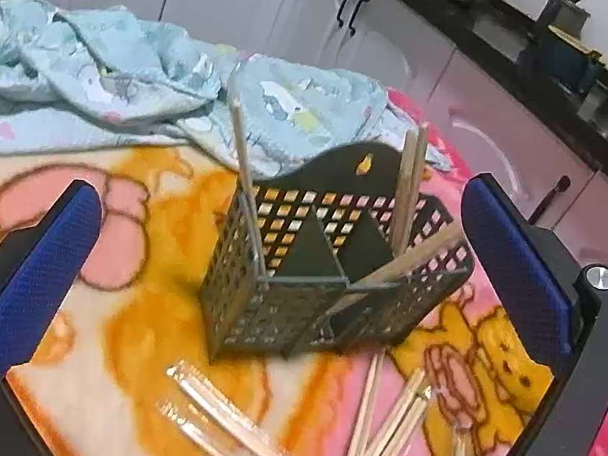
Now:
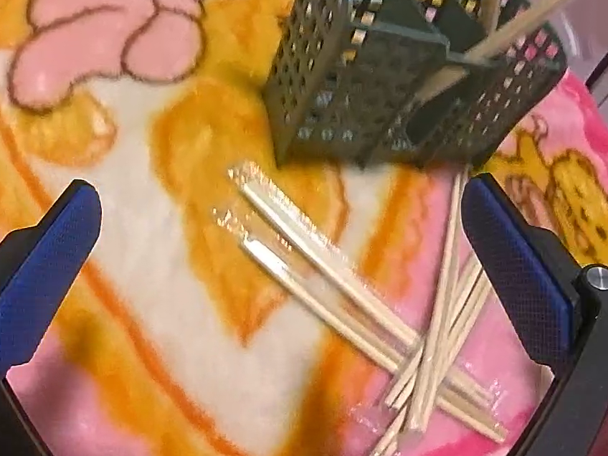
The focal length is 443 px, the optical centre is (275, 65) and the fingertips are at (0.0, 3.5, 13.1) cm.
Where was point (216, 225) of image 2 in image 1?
[159, 413]
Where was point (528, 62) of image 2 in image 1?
[432, 272]
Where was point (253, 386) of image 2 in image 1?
out of view
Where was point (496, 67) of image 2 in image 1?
[397, 286]
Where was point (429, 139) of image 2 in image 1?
[346, 332]
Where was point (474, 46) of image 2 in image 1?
[378, 269]
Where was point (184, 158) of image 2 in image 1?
[131, 359]
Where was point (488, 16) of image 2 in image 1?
[397, 236]
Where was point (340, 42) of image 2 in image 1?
[251, 291]
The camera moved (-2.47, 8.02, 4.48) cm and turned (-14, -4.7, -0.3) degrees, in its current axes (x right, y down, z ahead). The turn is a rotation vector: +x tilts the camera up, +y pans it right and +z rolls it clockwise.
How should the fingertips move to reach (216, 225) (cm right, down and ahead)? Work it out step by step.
Same point in image 1: (159, 413)
Lens distortion: too large to triangulate
Estimated depth ~ 21.6 cm
Right of the camera ~ -3.0 cm
Down from the camera ~ 8.2 cm
Offset = (right, down, depth) - fingertips = (-3.0, 8.2, 21.6) - (0.0, 3.5, 13.1) = (-3.0, 4.7, 8.5) cm
Between the fingers? no
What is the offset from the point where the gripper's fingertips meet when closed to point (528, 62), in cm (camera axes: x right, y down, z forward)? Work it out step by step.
Same point in image 1: (432, 272)
Lens distortion: too large to triangulate
Estimated depth ~ 23.9 cm
Right of the camera ~ 15.4 cm
Down from the camera ~ -0.2 cm
Offset = (right, down, depth) - fingertips = (15.4, -0.2, 23.9) - (0.0, 3.5, 13.1) = (15.4, -3.7, 10.8) cm
Between the fingers? no
